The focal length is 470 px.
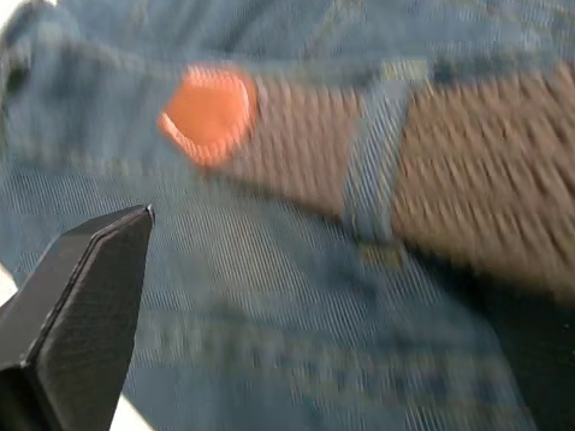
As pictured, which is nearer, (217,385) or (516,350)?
(516,350)

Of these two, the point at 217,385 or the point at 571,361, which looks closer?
the point at 571,361

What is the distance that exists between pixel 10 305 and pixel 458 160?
0.07 metres

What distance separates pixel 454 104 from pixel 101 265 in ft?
0.21

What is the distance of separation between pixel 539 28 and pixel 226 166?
0.08 m

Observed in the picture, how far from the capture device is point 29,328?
62 mm

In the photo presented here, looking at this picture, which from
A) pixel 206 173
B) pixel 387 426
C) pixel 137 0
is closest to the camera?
pixel 387 426

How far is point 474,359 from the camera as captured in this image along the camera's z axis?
91mm

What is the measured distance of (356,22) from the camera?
0.13m

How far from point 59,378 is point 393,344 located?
6.4cm

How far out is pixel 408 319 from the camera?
99 millimetres

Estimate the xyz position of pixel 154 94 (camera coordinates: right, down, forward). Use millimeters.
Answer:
(-48, -44, 170)

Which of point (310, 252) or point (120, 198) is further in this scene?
point (120, 198)

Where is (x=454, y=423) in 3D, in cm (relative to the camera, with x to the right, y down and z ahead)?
(3.2, 3.9, 9.0)

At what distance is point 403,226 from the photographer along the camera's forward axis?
0.289 feet

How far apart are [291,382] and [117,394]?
4.4 cm

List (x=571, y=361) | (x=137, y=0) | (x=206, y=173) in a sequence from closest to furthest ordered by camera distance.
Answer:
1. (x=571, y=361)
2. (x=206, y=173)
3. (x=137, y=0)

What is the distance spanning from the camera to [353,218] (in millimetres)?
97

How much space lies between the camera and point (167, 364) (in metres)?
0.13

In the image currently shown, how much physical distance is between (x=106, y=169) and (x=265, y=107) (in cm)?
8.2

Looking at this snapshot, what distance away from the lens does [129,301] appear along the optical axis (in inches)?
3.34

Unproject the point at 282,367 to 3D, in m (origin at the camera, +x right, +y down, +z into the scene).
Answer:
(-0.001, 0.036, 0.113)

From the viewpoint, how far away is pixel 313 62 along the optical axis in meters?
0.14
